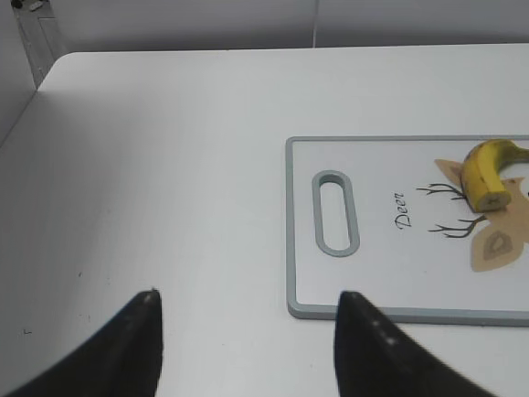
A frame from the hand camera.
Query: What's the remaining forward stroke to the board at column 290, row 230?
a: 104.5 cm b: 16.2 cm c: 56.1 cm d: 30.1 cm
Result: d
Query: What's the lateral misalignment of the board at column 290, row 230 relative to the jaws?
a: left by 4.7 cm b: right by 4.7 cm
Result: b
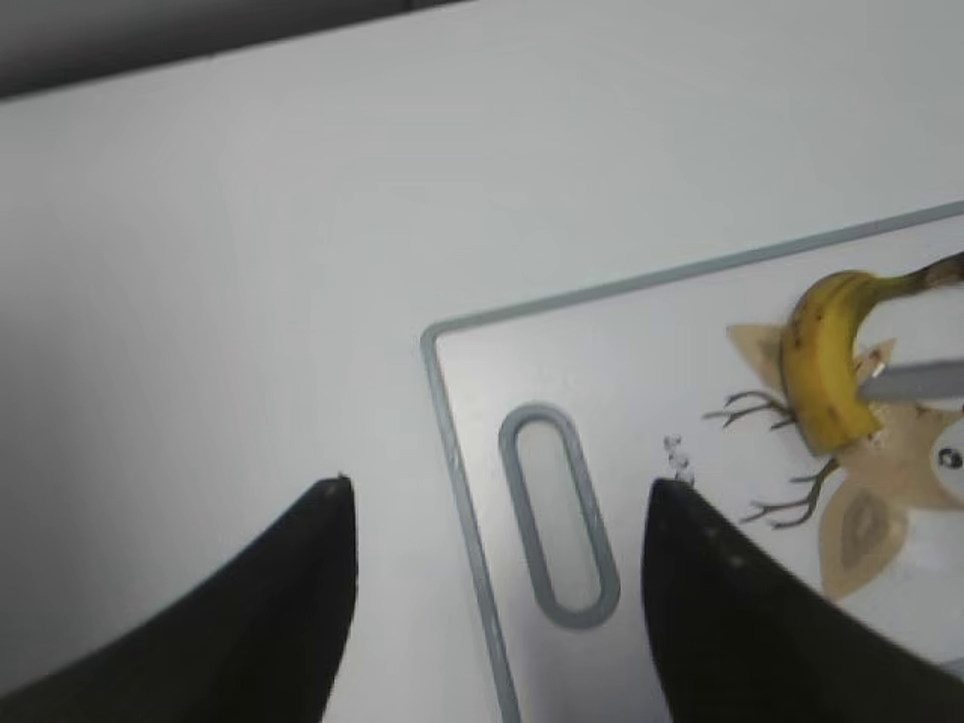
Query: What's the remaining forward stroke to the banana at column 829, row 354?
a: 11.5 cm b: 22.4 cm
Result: b
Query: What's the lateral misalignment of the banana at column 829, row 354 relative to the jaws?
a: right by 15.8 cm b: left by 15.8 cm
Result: a
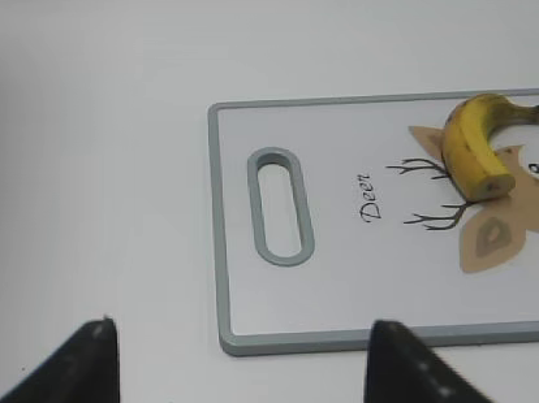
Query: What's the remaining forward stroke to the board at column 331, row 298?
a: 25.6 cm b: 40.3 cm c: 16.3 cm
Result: a
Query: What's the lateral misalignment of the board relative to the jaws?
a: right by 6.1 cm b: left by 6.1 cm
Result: a
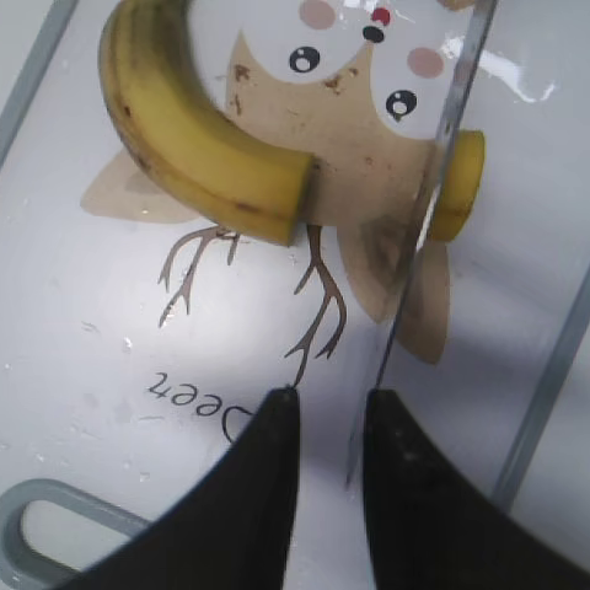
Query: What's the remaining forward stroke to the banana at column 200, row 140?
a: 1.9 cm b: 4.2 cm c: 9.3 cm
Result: c
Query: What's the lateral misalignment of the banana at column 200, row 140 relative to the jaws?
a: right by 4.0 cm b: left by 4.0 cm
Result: b
